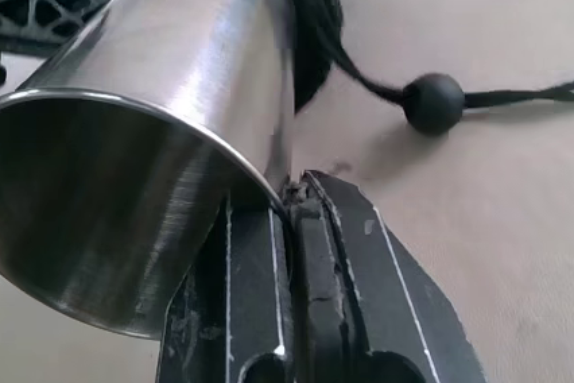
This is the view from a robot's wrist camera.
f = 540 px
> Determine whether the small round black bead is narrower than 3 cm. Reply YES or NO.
YES
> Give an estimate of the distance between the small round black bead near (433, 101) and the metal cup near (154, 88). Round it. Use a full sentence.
The segment joining the small round black bead near (433, 101) and the metal cup near (154, 88) has a length of 9 cm.
